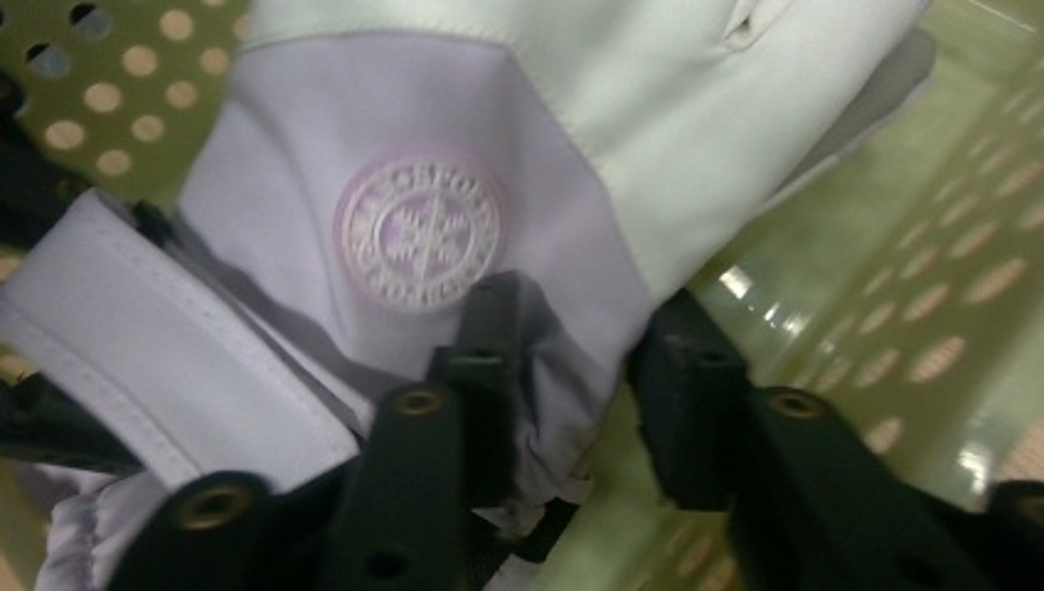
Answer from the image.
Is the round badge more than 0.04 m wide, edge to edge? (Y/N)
N
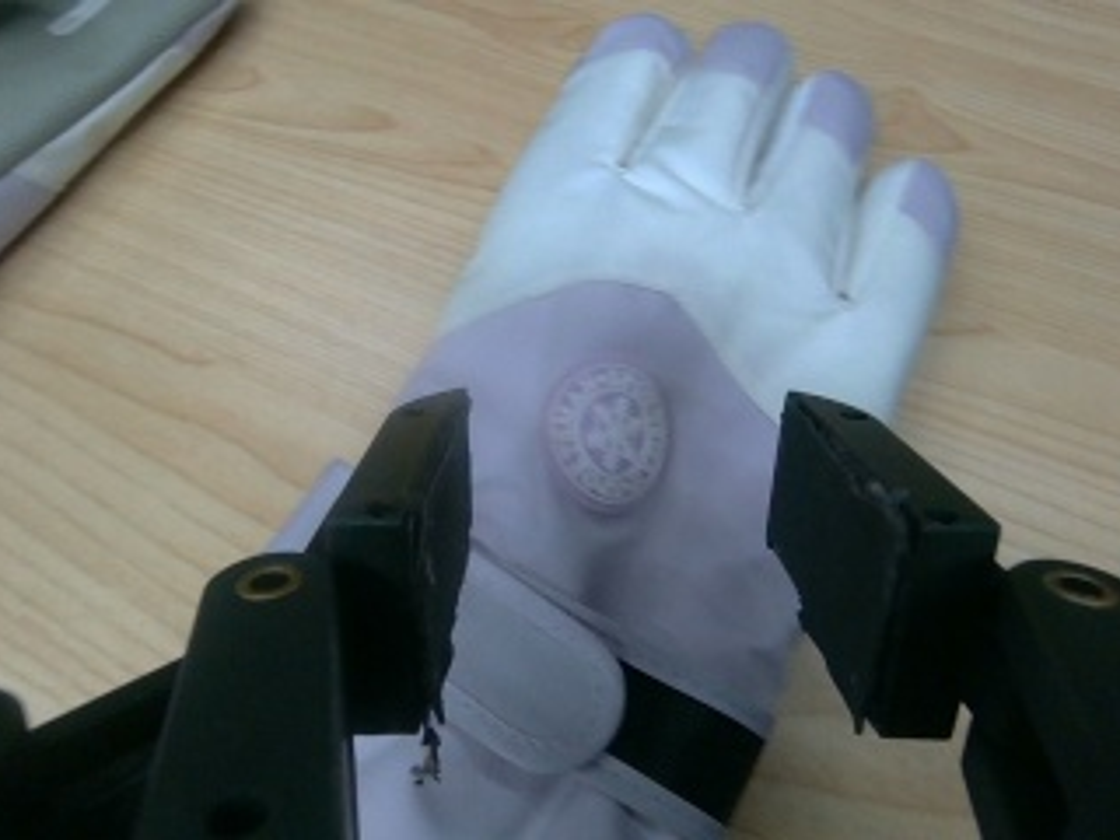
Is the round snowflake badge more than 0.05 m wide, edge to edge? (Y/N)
N
